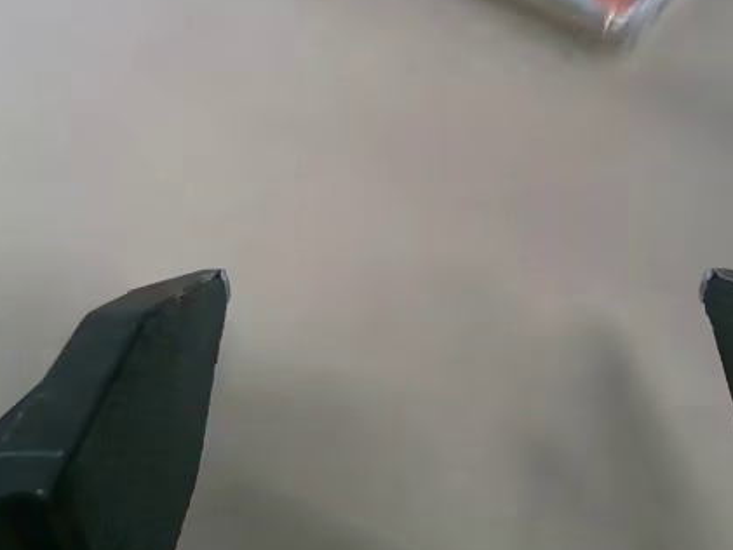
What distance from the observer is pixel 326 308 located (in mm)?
120

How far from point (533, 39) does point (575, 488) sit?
0.118 m

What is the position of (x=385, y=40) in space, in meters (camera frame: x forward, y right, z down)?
(0.171, 0.005, -0.059)

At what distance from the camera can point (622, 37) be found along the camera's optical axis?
178 millimetres

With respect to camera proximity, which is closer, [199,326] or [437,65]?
[199,326]

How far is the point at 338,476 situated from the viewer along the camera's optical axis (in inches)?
4.10

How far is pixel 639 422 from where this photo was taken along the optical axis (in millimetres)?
109

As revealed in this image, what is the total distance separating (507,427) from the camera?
11.1cm

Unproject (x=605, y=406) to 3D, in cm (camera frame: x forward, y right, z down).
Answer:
(11.2, 3.9, 2.2)

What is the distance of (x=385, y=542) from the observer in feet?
0.327

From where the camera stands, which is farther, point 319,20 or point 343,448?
point 319,20

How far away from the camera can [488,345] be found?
11.9 centimetres

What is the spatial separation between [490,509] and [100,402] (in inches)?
2.48

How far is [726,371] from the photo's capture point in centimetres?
9.3

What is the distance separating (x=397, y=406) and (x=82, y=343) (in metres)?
0.054

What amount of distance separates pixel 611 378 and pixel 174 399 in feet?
0.235

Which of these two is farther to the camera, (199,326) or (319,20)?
(319,20)

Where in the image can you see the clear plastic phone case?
(615,18)
